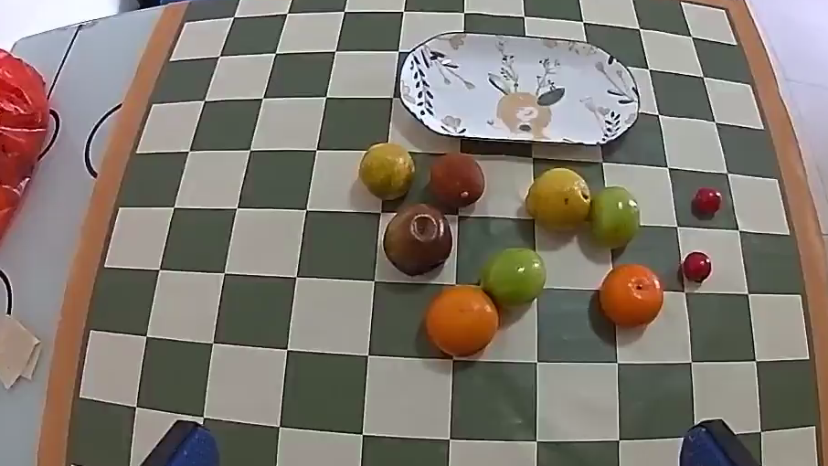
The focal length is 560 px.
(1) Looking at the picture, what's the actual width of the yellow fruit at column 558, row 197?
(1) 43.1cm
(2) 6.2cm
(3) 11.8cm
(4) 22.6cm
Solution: (2) 6.2cm
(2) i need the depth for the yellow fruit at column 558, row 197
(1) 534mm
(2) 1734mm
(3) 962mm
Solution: (1) 534mm
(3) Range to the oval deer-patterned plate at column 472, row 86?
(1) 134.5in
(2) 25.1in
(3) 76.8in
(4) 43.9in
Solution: (2) 25.1in
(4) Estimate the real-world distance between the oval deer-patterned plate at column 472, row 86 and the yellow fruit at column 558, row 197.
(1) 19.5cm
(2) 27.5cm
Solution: (1) 19.5cm
